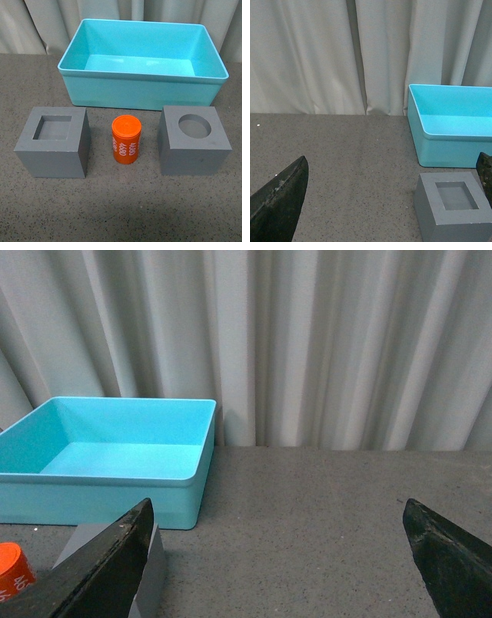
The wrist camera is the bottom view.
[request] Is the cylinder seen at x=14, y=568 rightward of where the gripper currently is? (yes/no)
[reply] no
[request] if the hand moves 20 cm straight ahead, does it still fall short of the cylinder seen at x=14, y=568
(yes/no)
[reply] no
